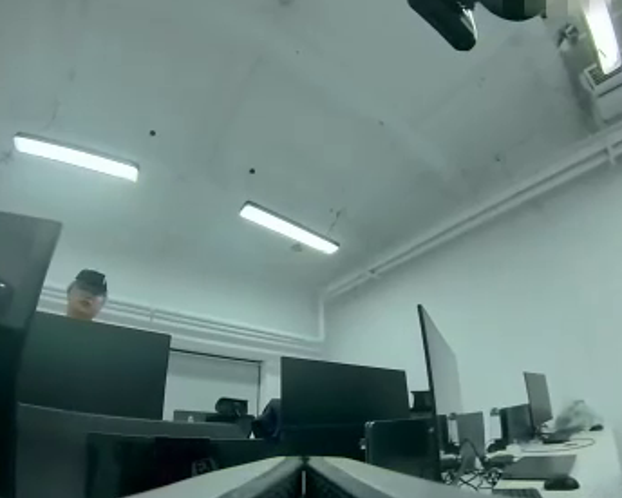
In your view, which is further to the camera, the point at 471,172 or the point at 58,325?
the point at 471,172

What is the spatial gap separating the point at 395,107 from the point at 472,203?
56.61 inches

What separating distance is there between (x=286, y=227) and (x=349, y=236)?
1.283 m

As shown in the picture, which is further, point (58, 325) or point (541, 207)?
point (541, 207)

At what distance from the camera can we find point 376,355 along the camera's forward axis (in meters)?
3.235

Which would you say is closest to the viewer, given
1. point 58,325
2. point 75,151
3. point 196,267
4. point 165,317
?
point 58,325

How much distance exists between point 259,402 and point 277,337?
1.003m

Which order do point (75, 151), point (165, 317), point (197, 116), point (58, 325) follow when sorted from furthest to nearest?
1. point (165, 317)
2. point (197, 116)
3. point (75, 151)
4. point (58, 325)

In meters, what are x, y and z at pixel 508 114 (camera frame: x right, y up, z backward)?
(1.863, 1.368, -2.313)

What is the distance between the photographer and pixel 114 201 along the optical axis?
10.026 ft

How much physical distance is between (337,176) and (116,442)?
3.000 metres

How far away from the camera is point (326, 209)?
3427 mm

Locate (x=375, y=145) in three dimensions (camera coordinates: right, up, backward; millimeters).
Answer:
(631, 1037, -2730)

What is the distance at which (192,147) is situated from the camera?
2643 mm

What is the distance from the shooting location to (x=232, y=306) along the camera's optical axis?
3.573m

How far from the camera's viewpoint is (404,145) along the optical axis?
8.890 feet

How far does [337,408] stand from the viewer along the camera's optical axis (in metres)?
0.808

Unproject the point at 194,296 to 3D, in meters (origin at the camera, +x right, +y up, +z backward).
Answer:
(-1.526, -0.571, -3.349)

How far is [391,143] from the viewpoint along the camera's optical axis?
106.17 inches

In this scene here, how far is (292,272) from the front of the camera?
4.306 metres

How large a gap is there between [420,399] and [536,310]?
139.2 cm

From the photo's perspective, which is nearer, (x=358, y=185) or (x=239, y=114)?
(x=239, y=114)

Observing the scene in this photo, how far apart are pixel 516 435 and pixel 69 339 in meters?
2.110
